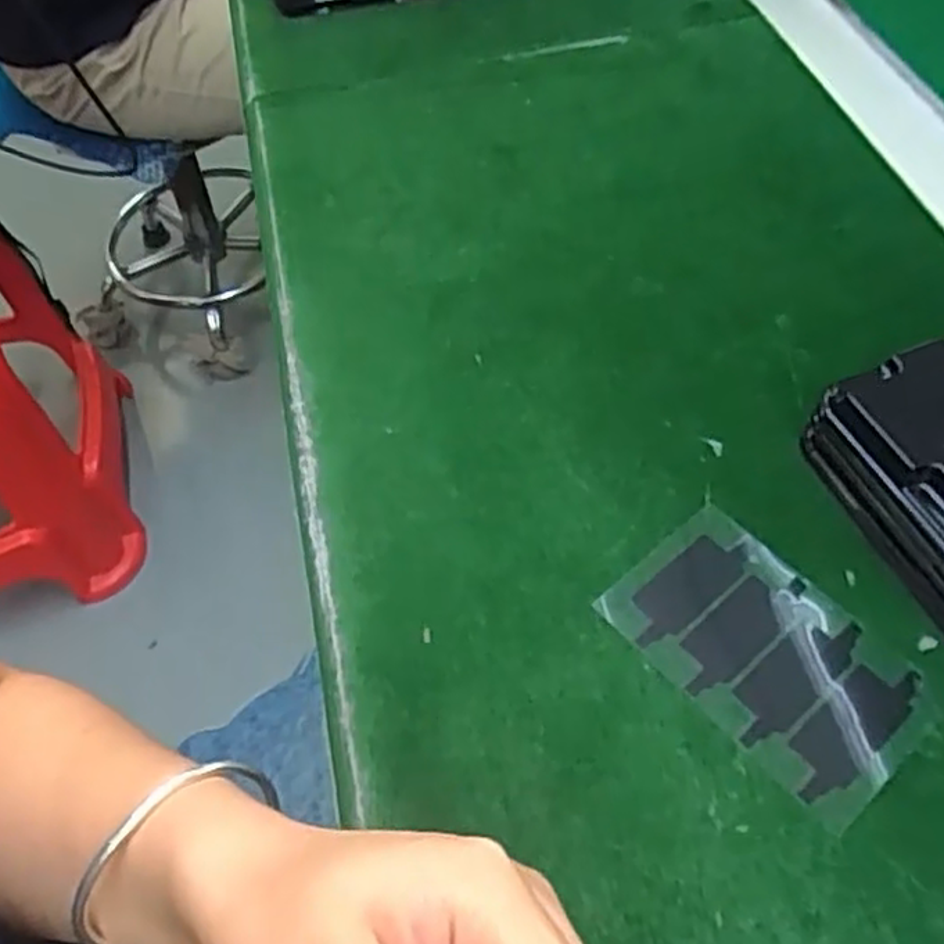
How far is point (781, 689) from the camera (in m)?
0.29
